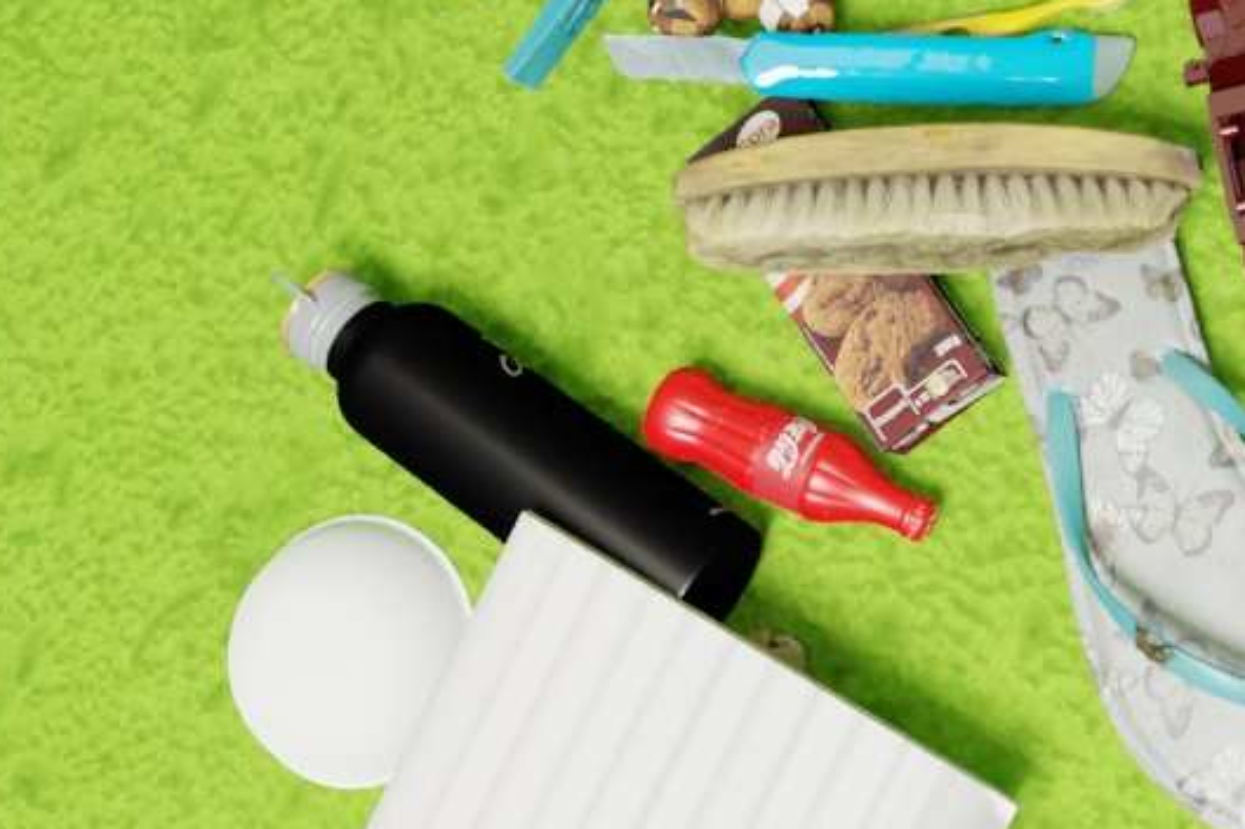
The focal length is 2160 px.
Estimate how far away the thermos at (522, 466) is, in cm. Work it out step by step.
Opposite edges: (282, 281), (737, 604)
Actual size across the view: about 22.1 cm
Size in the image = sqrt((737 - 282)^2 + (604 - 281)^2) = 558 px
Distance = focal length * actual size / size in the image = 2160 * 22.1 / 558 = 85.5 cm
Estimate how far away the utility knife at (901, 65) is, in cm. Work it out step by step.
Opposite edges: (614, 65), (1128, 65)
Actual size across the view: about 19.9 cm
Size in the image = 1128 - 614 = 514 px
Distance = focal length * actual size / size in the image = 2160 * 19.9 / 514 = 83.6 cm
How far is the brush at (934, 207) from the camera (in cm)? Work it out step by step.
Opposite edges: (670, 190), (1198, 190)
Actual size across the view: about 19.4 cm
Size in the image = 1198 - 670 = 528 px
Distance = focal length * actual size / size in the image = 2160 * 19.4 / 528 = 79.4 cm
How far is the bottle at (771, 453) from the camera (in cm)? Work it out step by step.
Opposite edges: (651, 398), (932, 527)
Actual size across the view: about 11.9 cm
Size in the image = sqrt((932 - 651)^2 + (527 - 398)^2) = 309 px
Distance = focal length * actual size / size in the image = 2160 * 11.9 / 309 = 83.2 cm
